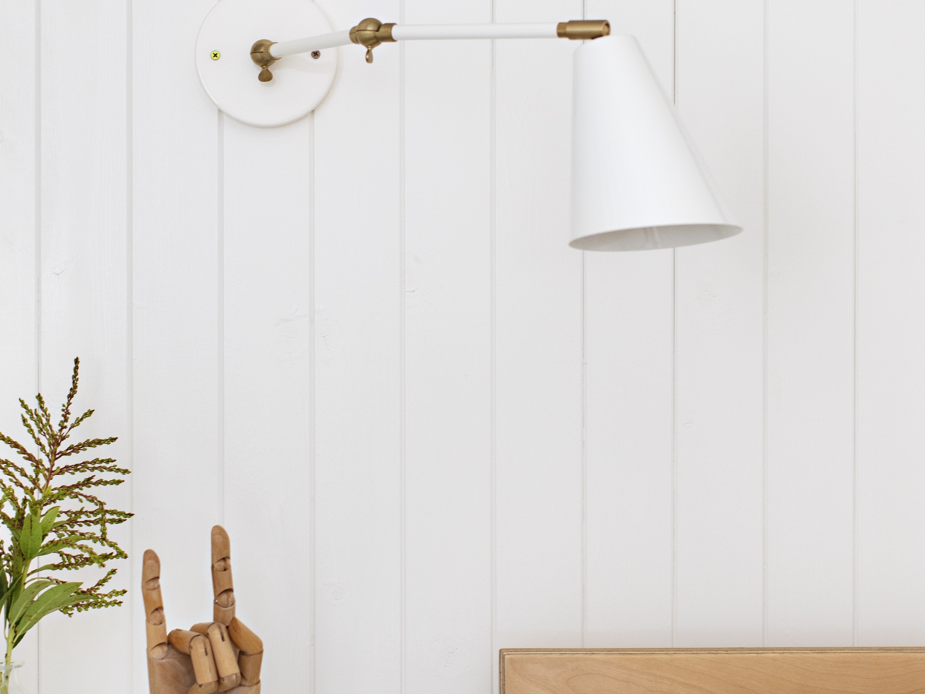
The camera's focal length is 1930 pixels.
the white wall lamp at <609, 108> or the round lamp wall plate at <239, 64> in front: white wall lamp
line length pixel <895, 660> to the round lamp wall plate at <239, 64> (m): 0.84
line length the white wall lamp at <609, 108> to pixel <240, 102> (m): 0.41
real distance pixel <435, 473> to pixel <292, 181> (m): 0.31
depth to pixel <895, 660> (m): 1.82
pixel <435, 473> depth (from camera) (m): 1.86
